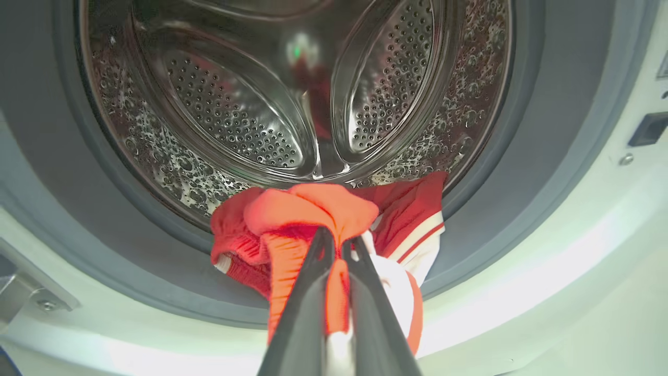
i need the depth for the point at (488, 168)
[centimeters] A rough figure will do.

approx. 19 cm

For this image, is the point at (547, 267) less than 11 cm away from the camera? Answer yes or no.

no

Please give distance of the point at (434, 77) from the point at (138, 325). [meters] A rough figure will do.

approx. 0.50 m

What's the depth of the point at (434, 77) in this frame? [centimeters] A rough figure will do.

approx. 42 cm

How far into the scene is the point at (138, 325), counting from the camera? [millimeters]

approx. 188 mm

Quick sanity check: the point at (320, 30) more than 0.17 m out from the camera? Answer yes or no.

yes

